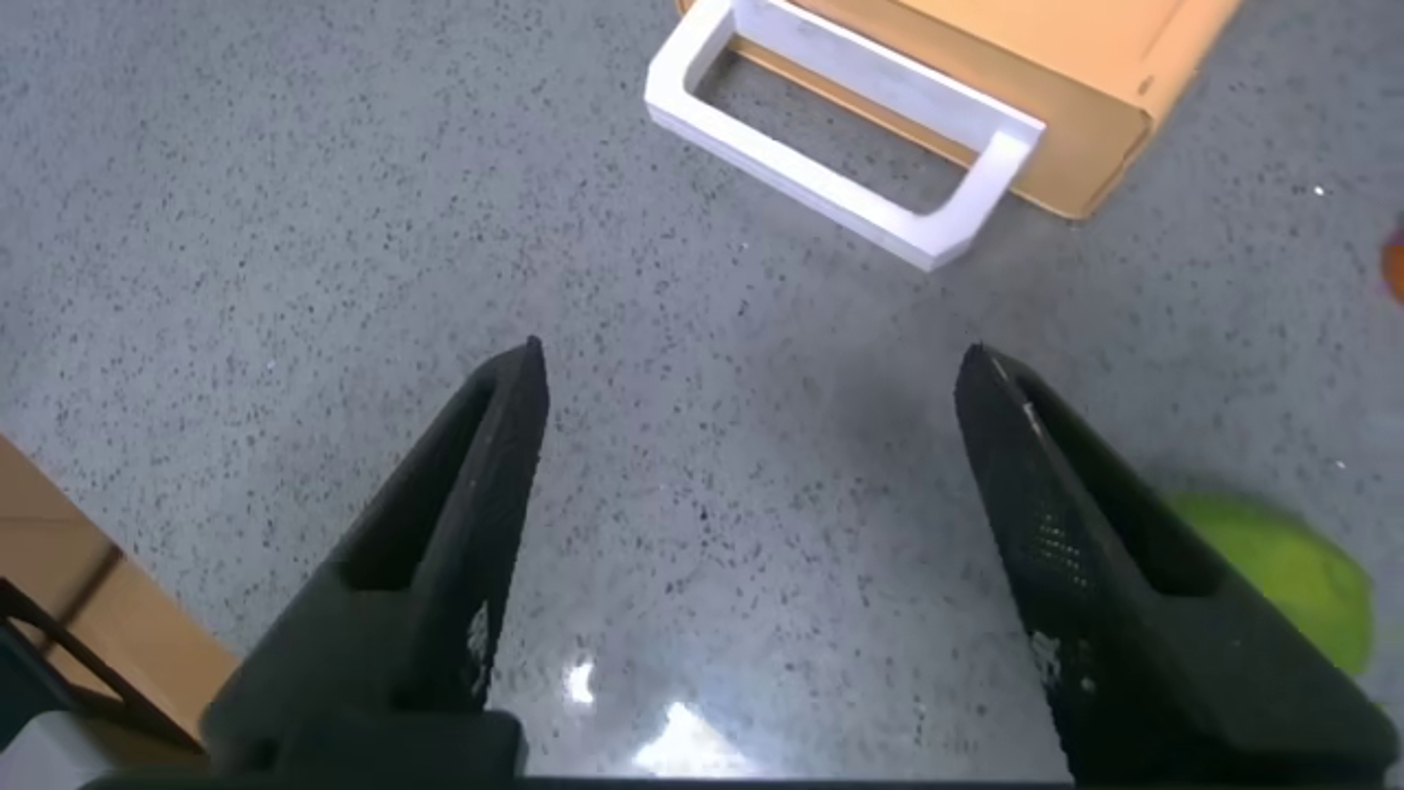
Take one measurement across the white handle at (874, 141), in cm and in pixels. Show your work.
Physical size ≈ 14.4 cm
Opposite edges: (670, 39), (998, 203)
Size in pixels = √((998 − 670)² + (203 − 39)²) = 367 px
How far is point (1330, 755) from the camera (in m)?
0.061
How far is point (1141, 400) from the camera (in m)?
0.269
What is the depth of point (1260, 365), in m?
0.264
